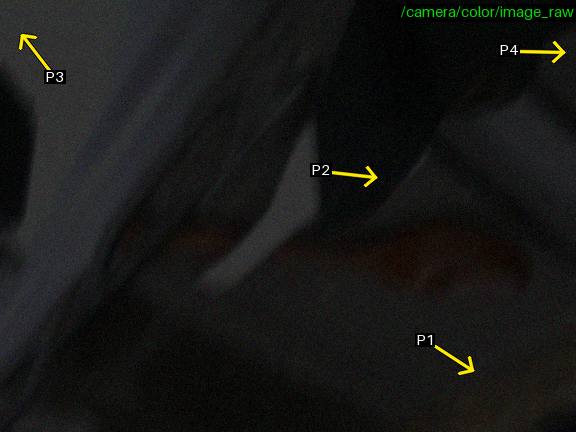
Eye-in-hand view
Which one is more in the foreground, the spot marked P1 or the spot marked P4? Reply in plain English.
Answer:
The spot marked P4 sits closer.
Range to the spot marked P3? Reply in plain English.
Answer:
The depth is 18.0 cm.
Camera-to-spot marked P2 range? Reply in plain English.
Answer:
Approximately 8.4 cm.
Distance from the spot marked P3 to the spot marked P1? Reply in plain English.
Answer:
29.7 cm
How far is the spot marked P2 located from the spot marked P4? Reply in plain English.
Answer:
Roughly 14.8 cm in a straight line.
